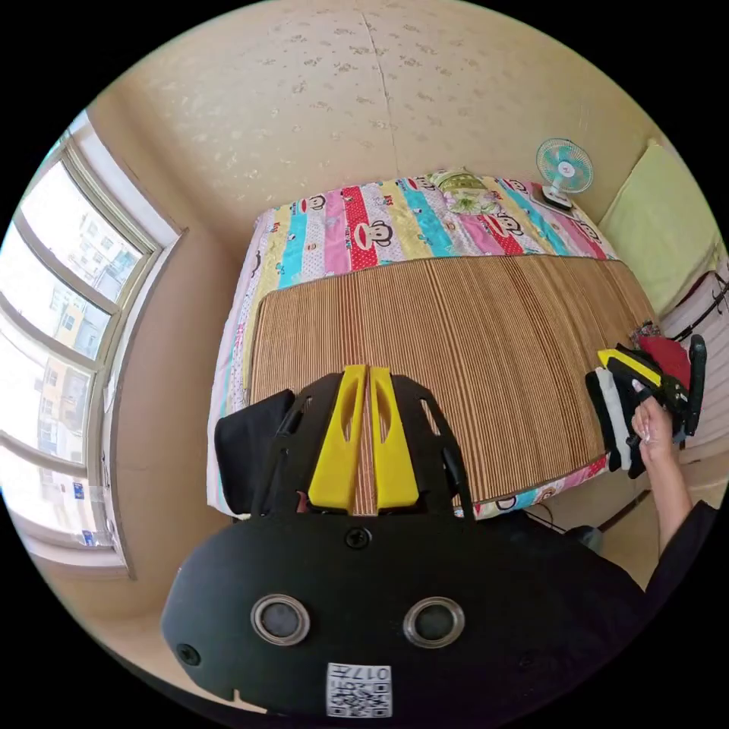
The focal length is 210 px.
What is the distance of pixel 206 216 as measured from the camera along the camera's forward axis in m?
0.94

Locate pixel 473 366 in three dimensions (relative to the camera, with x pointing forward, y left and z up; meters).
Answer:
(0.543, -0.291, 0.017)

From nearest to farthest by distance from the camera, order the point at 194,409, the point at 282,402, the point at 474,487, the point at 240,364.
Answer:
the point at 474,487 < the point at 282,402 < the point at 240,364 < the point at 194,409

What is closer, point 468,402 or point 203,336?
point 468,402

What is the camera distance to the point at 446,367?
0.56 metres

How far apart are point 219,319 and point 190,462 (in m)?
0.87

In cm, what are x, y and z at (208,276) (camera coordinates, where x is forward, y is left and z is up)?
(105.1, 99.9, 60.9)

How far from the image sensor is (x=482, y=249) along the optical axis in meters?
0.68

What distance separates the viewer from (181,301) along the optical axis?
84.9 cm

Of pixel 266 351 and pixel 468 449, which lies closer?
pixel 468 449

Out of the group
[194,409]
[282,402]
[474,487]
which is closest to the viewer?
[474,487]

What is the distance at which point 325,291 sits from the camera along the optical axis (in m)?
0.72

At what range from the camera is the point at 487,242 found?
0.69 metres

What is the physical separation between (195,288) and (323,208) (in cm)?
85.4

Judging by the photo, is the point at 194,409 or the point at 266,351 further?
the point at 194,409

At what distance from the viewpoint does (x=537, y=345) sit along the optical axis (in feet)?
1.73

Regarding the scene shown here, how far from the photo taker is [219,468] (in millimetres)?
473

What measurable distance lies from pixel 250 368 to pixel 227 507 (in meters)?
0.46

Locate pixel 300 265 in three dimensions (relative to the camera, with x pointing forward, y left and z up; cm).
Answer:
(79.7, 27.4, 44.3)

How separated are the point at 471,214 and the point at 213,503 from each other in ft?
5.09

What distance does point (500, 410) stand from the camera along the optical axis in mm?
490

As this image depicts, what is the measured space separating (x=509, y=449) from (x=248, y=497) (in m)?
0.68

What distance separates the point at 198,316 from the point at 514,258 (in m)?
1.57
